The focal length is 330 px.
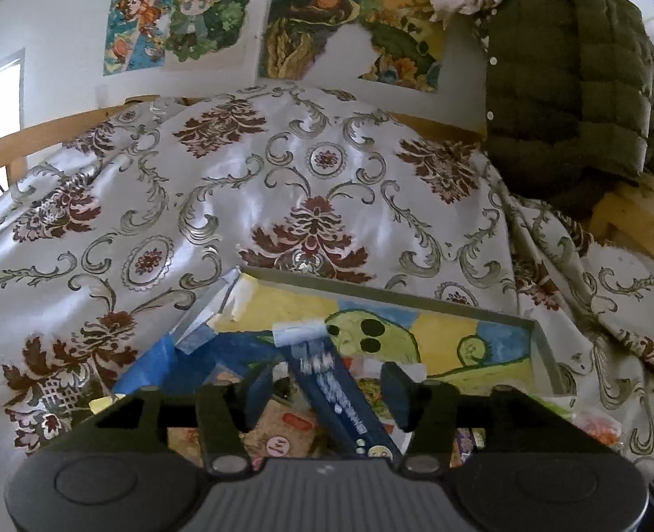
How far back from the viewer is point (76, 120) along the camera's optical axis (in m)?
0.537

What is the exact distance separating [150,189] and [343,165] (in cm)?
29.2

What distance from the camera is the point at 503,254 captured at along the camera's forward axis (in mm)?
423

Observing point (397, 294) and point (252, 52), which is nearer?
point (397, 294)

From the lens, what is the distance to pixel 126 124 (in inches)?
24.65

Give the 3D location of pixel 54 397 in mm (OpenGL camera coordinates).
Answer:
(-215, -98, -174)

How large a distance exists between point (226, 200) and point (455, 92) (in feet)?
2.661

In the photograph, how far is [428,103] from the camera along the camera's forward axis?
2.870ft

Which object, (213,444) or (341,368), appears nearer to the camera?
(213,444)

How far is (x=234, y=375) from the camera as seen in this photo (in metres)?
0.235

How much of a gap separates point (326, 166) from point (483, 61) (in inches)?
29.48

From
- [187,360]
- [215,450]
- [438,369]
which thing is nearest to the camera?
[215,450]

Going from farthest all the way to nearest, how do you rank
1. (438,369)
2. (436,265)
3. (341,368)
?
1. (436,265)
2. (438,369)
3. (341,368)

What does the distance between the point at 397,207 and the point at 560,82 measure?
460 millimetres

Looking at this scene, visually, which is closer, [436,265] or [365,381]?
[365,381]

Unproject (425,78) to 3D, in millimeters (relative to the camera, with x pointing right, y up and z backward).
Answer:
(290, 563, -837)

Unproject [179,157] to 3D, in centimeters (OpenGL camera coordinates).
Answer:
(-22.6, 17.1, -45.4)

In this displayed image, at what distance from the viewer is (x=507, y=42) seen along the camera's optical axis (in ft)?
1.722

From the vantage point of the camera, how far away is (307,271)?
15.91 inches

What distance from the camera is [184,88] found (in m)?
0.833

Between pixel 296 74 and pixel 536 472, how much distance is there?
997mm

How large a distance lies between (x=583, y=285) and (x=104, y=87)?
1.339 metres

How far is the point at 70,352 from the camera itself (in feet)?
0.755
